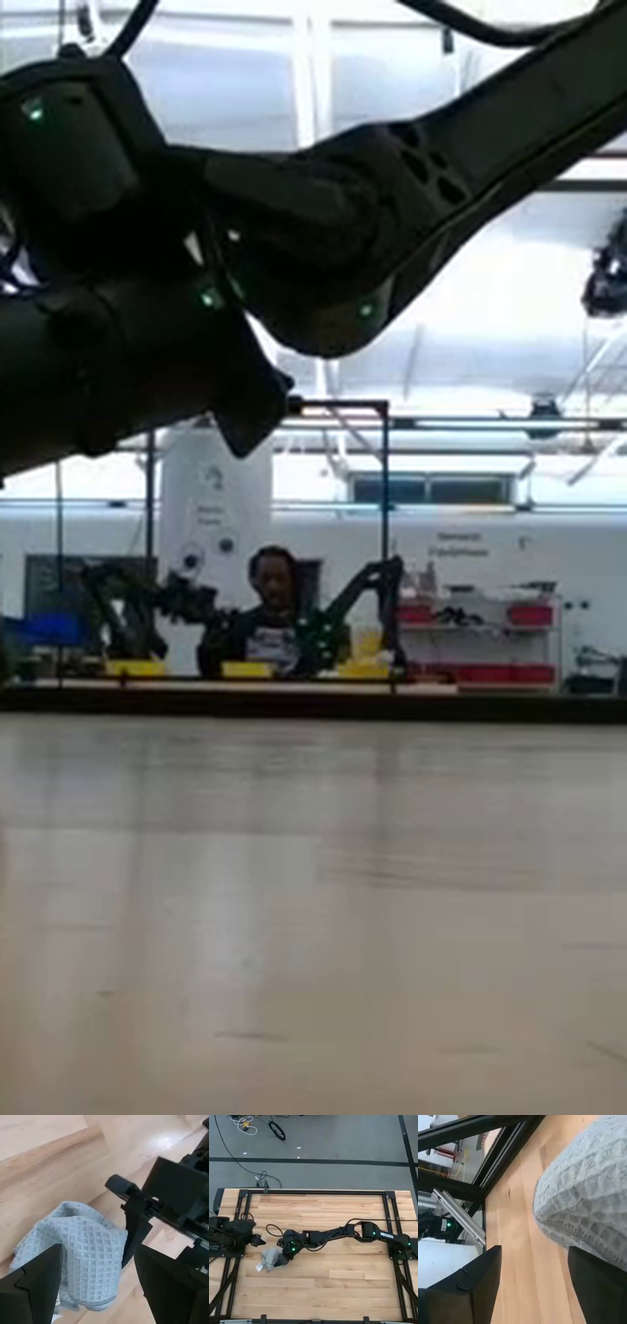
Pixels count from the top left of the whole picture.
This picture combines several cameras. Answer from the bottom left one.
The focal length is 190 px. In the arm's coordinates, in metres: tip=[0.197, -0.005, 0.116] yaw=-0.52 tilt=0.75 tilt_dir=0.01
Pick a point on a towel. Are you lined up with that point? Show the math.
Towel: at (83, 1254)
Where the gripper would land if lowered straight down: (28, 1240)
Offset right in the image ≈ 0.031 m
Offset up in the image ≈ -0.011 m
Image right, in the arm's axes = (cos(yaw), sin(yaw)) = (cos(-0.52), sin(-0.52)) = (0.868, -0.497)
Image up, in the arm's axes = (-sin(yaw), cos(yaw)) = (0.497, 0.868)
Move = offset right × image right + offset up × image up = 0.031 × (0.868, -0.497) + (-0.011) × (0.497, 0.868) = (0.021, -0.025) m
New position = tip + move = (0.197, -0.005) + (0.021, -0.025) = (0.218, -0.030) m
Length of the move = √(0.021² + (-0.025)²) = 0.033 m
Lined up (within 0.02 m)? 0.033 ≥ 0.02, so no
